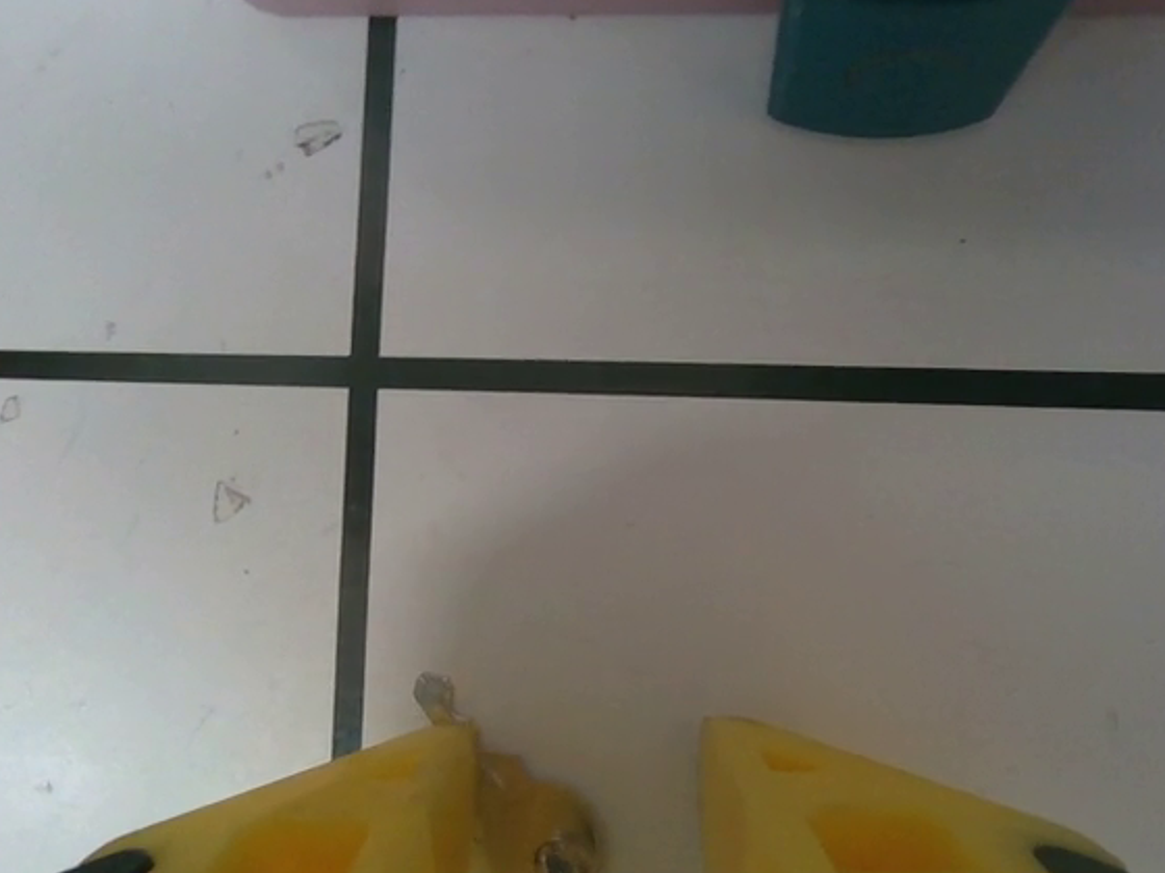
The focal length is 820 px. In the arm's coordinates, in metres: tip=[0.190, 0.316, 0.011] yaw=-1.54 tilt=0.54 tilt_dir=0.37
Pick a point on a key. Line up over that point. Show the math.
Key: at (527, 840)
Where the gripper would land: (590, 758)
Error right in the picture ≈ -0.008 m
Error up in the picture ≈ -0.010 m
Picture right, in the arm's axes = (cos(yaw), sin(yaw)) = (cos(-1.54), sin(-1.54)) = (0.031, -1.000)
Picture up, in the arm's axes = (-sin(yaw), cos(yaw)) = (1.000, 0.031)
Move = error right × picture right + error up × picture up = -0.008 × (0.031, -1.000) + (-0.010) × (1.000, 0.031) = (-0.010, 0.008) m
Target = tip + move = (0.190, 0.316) + (-0.010, 0.008) = (0.180, 0.324) m
Distance to move = √((-0.010)² + 0.008²) = 0.013 m
Lined up before moving (within 0.02 m)? 0.013 < 0.02, so yes
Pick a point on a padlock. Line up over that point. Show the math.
Padlock: at (901, 50)
Where the gripper would land: (590, 758)
Error right in the picture ≈ 0.034 m
Error up in the picture ≈ 0.071 m
Picture right, in the arm's axes = (cos(yaw), sin(yaw)) = (cos(-1.54), sin(-1.54)) = (0.031, -1.000)
Picture up, in the arm's axes = (-sin(yaw), cos(yaw)) = (1.000, 0.031)
Move = error right × picture right + error up × picture up = 0.034 × (0.031, -1.000) + 0.071 × (1.000, 0.031) = (0.072, -0.032) m
Target = tip + move = (0.190, 0.316) + (0.072, -0.032) = (0.262, 0.284) m
Distance to move = √(0.072² + (-0.032)²) = 0.079 m
Lined up before moving (within 0.02 m)? 0.079 ≥ 0.02, so no
